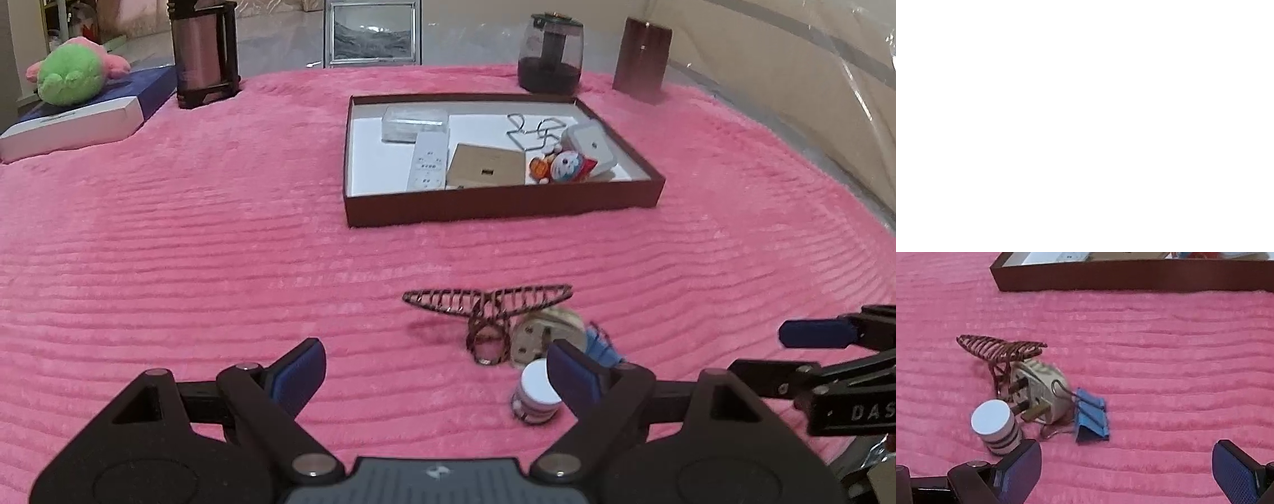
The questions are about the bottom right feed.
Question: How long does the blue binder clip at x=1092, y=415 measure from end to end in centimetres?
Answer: 3.7 cm.

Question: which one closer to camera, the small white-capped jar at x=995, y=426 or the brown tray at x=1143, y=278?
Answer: The small white-capped jar.

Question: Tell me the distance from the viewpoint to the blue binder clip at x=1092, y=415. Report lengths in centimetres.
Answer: 26.3 cm.

